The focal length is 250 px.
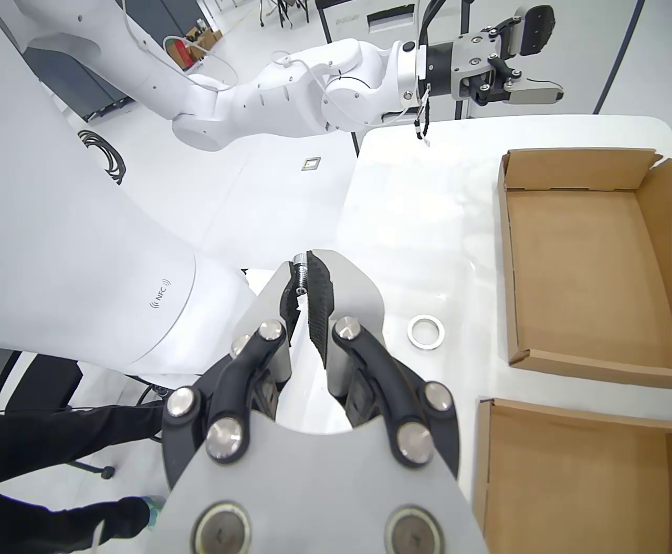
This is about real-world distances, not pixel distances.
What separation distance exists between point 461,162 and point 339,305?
0.513 meters

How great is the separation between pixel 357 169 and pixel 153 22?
155.52 inches

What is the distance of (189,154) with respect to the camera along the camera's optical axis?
2382 mm

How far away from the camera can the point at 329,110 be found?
0.347m

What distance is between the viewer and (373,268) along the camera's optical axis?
43.5cm

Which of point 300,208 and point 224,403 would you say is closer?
point 224,403

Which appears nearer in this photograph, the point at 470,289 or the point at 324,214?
the point at 470,289

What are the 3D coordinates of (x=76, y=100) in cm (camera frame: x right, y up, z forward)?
(-341.9, 238.5, 326.1)

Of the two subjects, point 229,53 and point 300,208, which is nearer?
point 300,208

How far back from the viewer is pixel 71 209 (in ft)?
0.777

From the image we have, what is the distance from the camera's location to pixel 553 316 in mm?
310

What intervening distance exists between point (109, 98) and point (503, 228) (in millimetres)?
4810

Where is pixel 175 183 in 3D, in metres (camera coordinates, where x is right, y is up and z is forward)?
(-1.285, 0.761, 2.195)

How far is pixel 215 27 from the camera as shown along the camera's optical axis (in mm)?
3375

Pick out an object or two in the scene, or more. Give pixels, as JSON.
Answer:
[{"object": "small threaded stud", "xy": [300, 275]}]

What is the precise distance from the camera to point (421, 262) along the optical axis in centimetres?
41.0

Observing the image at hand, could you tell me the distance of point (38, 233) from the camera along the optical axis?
0.211m

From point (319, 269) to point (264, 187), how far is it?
1.759 meters
